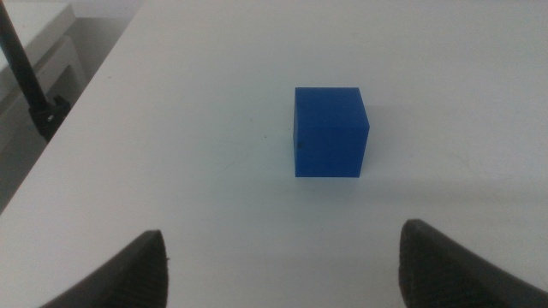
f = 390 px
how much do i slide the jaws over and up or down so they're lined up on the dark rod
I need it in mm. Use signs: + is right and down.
(-276, -25)

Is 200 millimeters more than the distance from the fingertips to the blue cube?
Yes.

